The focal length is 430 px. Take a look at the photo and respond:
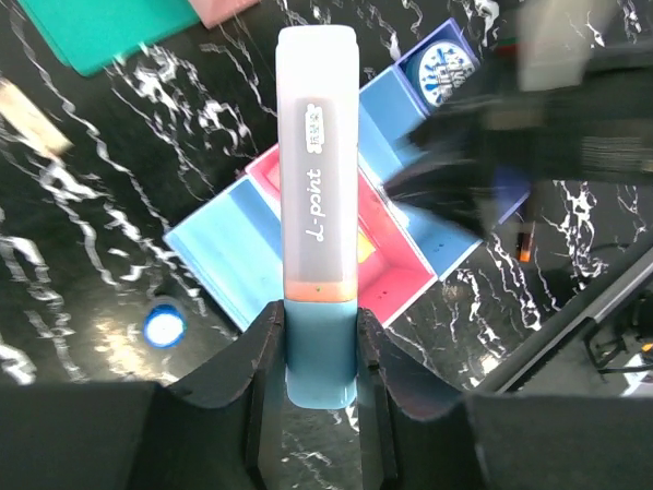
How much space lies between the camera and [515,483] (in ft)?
0.098

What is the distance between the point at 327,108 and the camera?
4.60 inches

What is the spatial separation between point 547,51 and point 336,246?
11.1 centimetres

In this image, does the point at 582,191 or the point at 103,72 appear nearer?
the point at 103,72

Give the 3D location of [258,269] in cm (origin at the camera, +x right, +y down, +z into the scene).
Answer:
(-6.1, 2.2, 38.1)

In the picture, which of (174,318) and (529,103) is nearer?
(529,103)

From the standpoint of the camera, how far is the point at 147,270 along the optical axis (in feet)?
1.162

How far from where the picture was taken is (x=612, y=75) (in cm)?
16.3

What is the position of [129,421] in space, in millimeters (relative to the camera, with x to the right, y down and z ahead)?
(-16, 14, 33)

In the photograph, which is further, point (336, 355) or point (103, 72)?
point (103, 72)

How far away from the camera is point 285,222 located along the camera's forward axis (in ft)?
0.413

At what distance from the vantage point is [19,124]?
311mm

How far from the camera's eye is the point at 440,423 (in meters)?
0.044

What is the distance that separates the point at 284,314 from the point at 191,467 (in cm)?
8.1

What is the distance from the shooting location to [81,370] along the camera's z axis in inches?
13.37

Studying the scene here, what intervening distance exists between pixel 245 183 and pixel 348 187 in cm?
26.6

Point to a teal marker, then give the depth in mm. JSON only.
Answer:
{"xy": [317, 196], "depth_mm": 122}

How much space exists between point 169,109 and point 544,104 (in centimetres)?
29.4
